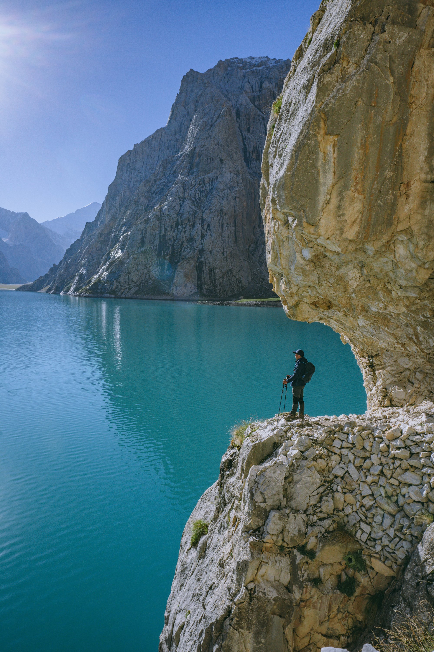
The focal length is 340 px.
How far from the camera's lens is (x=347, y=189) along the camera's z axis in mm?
6879

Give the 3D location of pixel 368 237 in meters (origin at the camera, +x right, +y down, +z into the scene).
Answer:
(3.22, -1.89, 7.17)

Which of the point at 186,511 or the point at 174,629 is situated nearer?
the point at 174,629

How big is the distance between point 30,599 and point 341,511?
359 inches

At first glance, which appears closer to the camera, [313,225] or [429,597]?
[429,597]

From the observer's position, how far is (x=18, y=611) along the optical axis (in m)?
9.06

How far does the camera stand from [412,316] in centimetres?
852

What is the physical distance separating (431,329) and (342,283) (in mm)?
2391

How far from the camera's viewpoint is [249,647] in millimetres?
5754

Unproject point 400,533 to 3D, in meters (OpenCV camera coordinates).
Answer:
(3.10, 3.50, 5.69)

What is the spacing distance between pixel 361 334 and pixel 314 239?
14.5 feet

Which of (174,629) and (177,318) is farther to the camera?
(177,318)

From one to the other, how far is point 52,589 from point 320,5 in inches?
668

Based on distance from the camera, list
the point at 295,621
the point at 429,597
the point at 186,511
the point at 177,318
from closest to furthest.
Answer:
1. the point at 429,597
2. the point at 295,621
3. the point at 186,511
4. the point at 177,318

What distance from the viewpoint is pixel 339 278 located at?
9008mm

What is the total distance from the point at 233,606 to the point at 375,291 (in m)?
7.49

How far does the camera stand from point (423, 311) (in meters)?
8.14

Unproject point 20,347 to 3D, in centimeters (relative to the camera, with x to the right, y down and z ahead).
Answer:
(-2274, 252, 3894)

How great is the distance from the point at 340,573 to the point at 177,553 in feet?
23.3

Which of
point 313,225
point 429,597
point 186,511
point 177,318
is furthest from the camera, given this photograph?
point 177,318

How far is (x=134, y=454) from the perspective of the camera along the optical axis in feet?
55.4

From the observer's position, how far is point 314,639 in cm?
588

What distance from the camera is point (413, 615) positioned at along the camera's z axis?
4918 millimetres
